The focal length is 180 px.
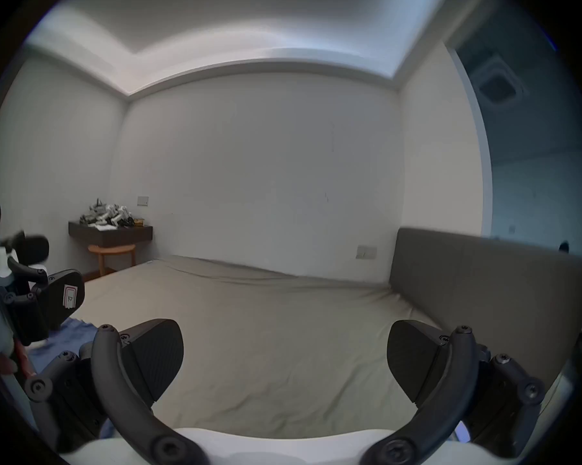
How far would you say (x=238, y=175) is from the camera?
141.8cm

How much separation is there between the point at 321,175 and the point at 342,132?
1.434ft

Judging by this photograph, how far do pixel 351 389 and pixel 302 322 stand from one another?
0.416m

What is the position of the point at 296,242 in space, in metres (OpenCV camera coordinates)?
(0.042, 0.079, 1.445)

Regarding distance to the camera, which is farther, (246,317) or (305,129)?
(305,129)

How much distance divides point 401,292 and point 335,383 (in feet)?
3.281

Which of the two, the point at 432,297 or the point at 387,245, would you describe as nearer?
the point at 432,297

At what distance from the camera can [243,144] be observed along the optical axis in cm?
139.3

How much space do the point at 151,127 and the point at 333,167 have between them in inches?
76.86

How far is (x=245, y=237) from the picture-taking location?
1458mm

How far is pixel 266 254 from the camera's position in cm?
146.2

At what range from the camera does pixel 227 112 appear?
1367 mm

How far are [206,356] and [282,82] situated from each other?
1999 mm

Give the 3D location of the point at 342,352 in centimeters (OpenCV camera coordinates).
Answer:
(19.7, 45.2, 57.7)

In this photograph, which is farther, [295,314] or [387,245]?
[387,245]

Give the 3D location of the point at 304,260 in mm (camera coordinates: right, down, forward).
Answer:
(105, 225, 1454)

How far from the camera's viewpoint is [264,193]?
1424 millimetres

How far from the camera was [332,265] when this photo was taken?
1447mm

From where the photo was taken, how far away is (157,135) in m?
1.404

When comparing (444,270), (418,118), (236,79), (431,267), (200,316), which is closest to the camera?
(200,316)

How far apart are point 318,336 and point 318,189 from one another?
1.062 meters

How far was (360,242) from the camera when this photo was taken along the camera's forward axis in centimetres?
142.3

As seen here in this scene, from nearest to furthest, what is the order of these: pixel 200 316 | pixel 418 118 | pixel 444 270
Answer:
pixel 200 316 < pixel 444 270 < pixel 418 118
